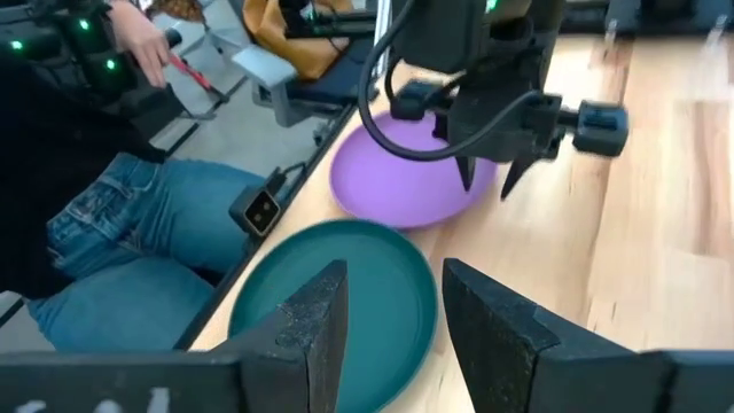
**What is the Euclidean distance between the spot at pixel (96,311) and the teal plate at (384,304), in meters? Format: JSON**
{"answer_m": 0.48}

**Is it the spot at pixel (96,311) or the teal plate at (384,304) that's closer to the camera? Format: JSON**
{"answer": "teal plate at (384,304)"}

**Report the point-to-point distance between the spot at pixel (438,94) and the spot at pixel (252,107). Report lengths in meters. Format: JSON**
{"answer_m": 2.23}

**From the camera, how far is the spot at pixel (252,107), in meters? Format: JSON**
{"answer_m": 2.33}

